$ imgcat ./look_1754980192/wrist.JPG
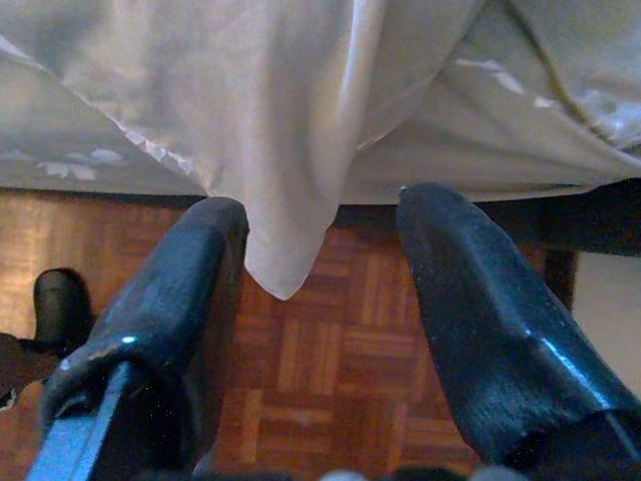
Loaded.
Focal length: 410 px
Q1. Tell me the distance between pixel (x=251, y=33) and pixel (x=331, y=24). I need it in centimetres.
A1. 2.8cm.

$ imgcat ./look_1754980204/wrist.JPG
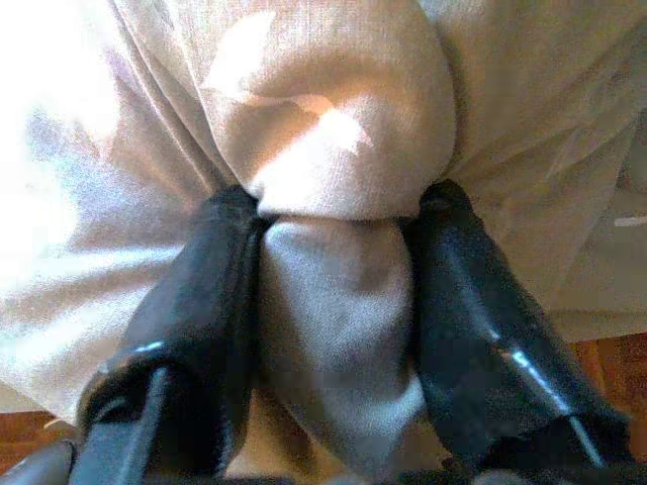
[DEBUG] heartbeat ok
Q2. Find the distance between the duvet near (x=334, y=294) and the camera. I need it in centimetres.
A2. 6.5cm.

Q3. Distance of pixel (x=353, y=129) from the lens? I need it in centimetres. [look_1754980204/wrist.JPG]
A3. 6.1cm.

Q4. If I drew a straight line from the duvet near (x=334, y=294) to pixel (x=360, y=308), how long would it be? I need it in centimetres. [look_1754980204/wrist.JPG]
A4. 0.5cm.

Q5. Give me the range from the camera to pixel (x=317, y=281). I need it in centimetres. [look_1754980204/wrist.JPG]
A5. 6.6cm.

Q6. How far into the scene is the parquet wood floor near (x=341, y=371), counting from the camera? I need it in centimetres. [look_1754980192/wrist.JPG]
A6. 99.8cm.

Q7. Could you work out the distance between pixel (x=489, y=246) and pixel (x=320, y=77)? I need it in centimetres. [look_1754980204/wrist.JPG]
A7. 3.7cm.

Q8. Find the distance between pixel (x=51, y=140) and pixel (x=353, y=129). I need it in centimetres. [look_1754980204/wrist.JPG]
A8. 7.5cm.

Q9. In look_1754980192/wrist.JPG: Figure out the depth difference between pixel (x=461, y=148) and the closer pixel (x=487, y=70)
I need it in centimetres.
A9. 4.1cm.

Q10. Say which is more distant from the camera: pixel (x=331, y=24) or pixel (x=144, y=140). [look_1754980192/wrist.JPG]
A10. Pixel (x=144, y=140).

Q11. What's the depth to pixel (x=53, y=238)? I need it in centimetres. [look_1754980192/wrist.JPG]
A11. 84.8cm.

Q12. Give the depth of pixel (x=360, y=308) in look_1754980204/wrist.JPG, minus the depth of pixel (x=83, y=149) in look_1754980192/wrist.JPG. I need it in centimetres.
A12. -20.0cm.

